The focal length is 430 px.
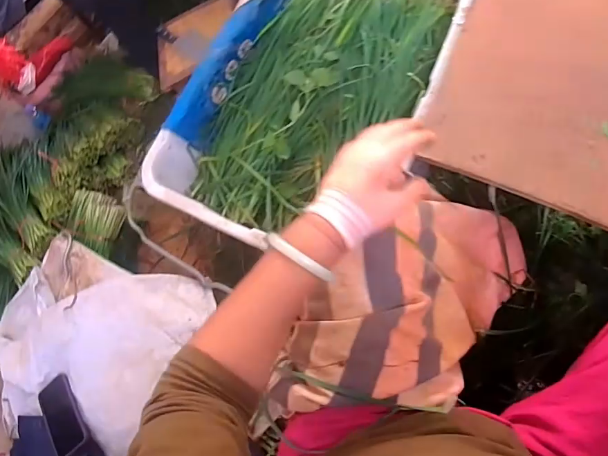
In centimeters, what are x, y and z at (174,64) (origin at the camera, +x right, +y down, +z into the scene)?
(-32.3, -41.1, 97.8)

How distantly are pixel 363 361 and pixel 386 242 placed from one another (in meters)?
0.133

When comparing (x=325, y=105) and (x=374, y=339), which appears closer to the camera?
(x=374, y=339)

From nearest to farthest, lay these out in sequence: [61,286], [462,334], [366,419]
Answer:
[366,419]
[462,334]
[61,286]

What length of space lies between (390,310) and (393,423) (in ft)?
0.405

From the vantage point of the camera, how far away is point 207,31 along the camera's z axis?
0.979 metres

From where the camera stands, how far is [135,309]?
0.652 meters

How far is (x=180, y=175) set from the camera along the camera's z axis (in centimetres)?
82.5

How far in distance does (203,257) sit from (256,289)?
0.752 metres

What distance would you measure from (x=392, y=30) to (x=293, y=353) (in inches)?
25.38

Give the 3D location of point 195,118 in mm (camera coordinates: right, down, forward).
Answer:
(-220, -223, 827)

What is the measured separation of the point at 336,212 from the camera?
0.388m

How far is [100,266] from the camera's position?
71.2 centimetres

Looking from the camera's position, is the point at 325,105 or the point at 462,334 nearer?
the point at 462,334

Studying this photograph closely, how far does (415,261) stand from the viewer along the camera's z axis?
0.470 meters

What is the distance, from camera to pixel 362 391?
44.0 cm

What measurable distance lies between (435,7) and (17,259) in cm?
120.4

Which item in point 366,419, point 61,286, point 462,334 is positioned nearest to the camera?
point 366,419

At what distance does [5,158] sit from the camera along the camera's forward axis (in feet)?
3.719

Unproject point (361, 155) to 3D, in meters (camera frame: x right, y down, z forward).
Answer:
(0.056, -0.070, 0.405)

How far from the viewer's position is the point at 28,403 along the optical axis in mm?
649

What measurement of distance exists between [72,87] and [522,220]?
144.3 centimetres

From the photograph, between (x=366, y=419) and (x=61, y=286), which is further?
(x=61, y=286)
